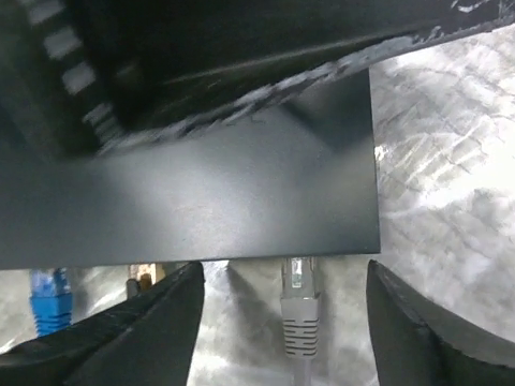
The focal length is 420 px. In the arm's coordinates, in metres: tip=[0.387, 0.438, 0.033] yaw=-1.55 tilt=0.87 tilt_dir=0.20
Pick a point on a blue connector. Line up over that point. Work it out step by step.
Blue connector: pixel (49, 287)
Going straight down, the gripper lands at: (284, 271)
Error right in the image ≈ -0.093 m
Error up in the image ≈ -0.009 m
Image right, in the arm's axes = (cos(yaw), sin(yaw)) = (cos(-1.55), sin(-1.55)) = (0.021, -1.000)
Image up, in the arm's axes = (-sin(yaw), cos(yaw)) = (1.000, 0.021)
Move = error right * image right + error up * image up = -0.093 * (0.021, -1.000) + (-0.009) * (1.000, 0.021) = (-0.011, 0.093) m
Goal = tip + move = (0.387, 0.438) + (-0.011, 0.093) = (0.376, 0.531) m
Distance to move = sqrt((-0.011)^2 + 0.093^2) = 0.094 m
Lined up to begin with (within 0.02 m)? 0.094 >= 0.02, so no
